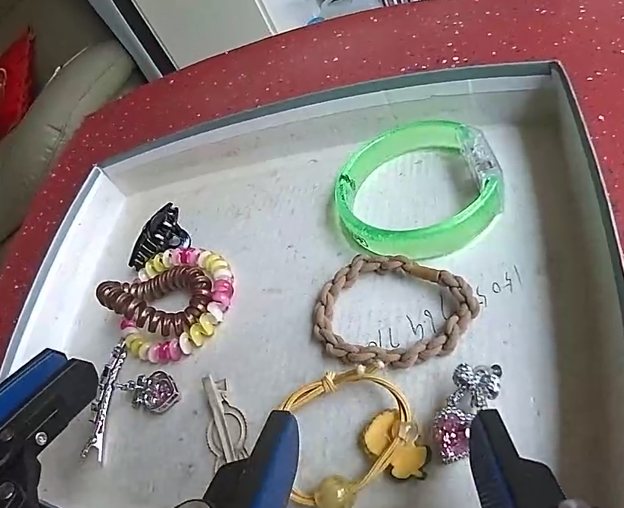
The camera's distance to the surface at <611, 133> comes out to 18.8cm.
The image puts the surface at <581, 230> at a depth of 15.5cm.
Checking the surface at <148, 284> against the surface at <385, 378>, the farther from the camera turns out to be the surface at <148, 284>.
